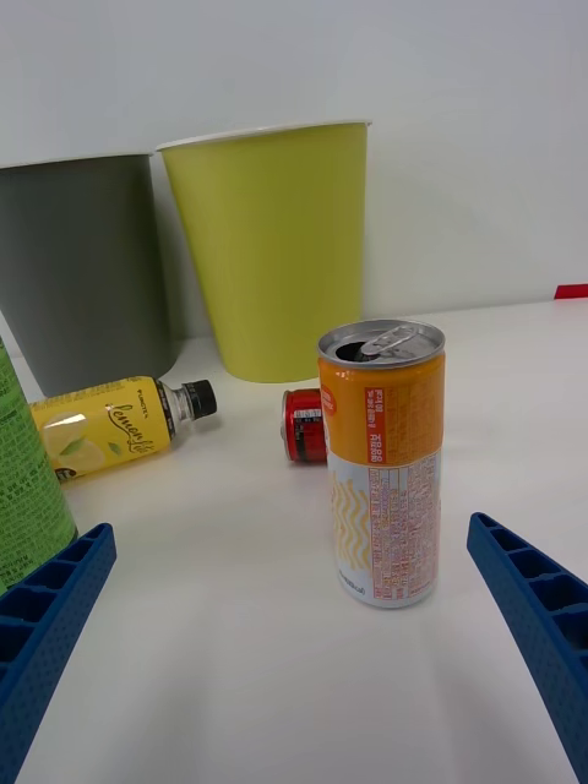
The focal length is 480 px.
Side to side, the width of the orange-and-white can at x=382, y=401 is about 4.8 cm.
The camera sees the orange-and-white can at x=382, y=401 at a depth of 18.3 cm.
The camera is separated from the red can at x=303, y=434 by 33.2 cm.
